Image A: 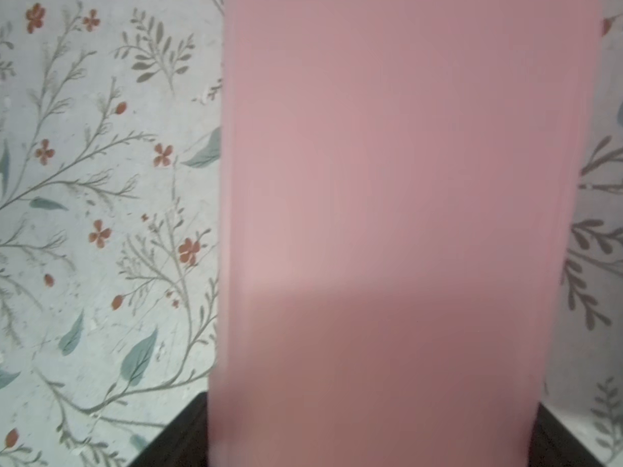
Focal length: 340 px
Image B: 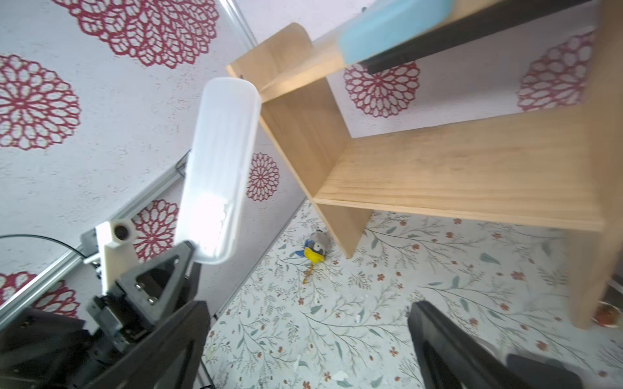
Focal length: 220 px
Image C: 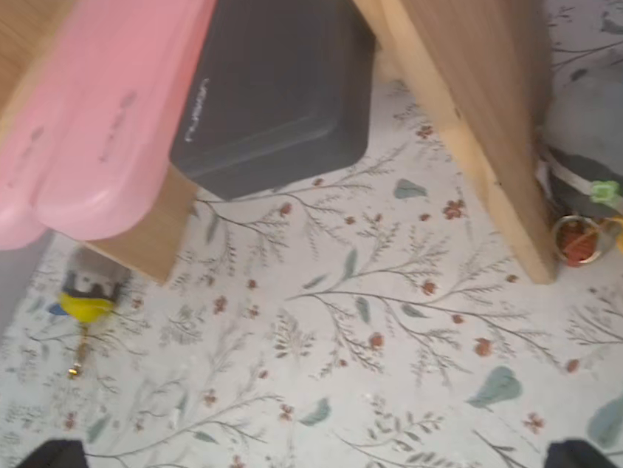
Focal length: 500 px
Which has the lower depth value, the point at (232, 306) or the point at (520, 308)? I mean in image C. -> The point at (520, 308) is nearer.
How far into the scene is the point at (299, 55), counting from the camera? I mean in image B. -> About 41.4cm from the camera.
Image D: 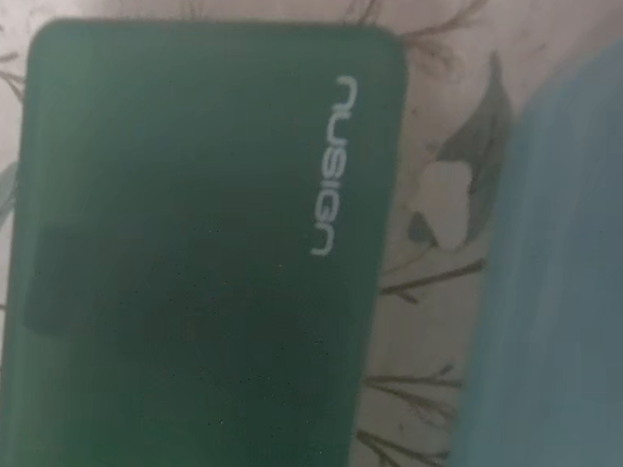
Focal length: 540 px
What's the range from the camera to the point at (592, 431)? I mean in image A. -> Its depth is about 11.0cm.
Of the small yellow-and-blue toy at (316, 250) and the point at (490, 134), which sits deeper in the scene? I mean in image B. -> That's the small yellow-and-blue toy at (316, 250).
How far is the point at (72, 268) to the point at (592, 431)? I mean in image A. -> Around 25.5cm, point to point.
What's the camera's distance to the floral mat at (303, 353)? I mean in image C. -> About 40.6cm from the camera.
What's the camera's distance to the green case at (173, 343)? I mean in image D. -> 10.1cm from the camera.
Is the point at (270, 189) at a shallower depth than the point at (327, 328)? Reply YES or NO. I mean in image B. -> NO.
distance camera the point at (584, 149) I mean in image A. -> About 11.0cm from the camera.
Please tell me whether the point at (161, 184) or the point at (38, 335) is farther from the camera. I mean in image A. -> The point at (38, 335) lies farther out.
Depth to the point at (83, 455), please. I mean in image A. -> About 20.3cm from the camera.
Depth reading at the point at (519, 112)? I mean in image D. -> It's about 12.1cm away.
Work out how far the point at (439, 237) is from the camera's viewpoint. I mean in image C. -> Maybe 37.9cm.
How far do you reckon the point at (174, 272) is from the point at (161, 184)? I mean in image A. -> 4.4cm
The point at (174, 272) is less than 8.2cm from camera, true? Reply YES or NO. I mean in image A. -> NO.
